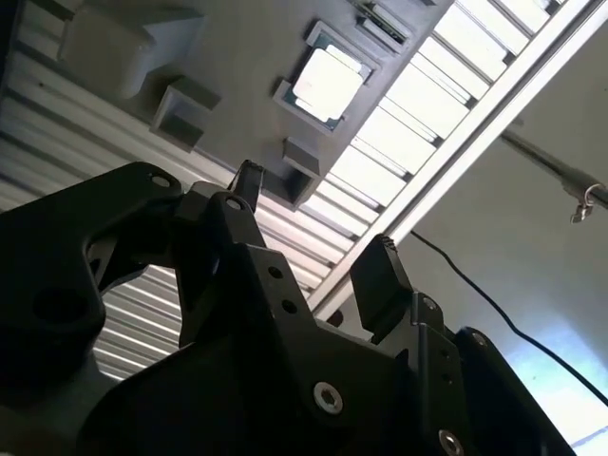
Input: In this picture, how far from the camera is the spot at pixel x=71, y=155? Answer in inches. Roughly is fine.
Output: About 13 in from the camera.
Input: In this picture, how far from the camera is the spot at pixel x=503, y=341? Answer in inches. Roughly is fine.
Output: About 67 in from the camera.
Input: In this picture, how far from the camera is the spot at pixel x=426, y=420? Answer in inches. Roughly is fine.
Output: About 3 in from the camera.
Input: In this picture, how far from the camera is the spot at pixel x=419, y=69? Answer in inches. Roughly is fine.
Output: About 12 in from the camera.
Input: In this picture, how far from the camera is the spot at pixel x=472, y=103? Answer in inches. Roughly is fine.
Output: About 12 in from the camera.
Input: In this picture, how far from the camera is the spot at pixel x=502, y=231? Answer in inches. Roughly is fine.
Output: About 54 in from the camera.
